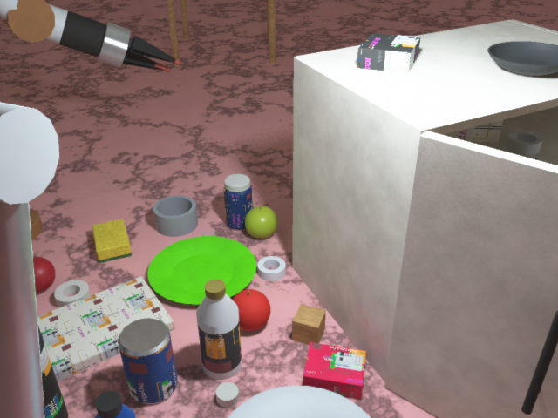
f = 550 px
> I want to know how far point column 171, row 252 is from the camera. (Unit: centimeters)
109.6
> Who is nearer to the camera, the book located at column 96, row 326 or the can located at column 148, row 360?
can
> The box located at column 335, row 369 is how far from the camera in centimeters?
82.2
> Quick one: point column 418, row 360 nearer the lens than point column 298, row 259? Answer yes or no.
yes
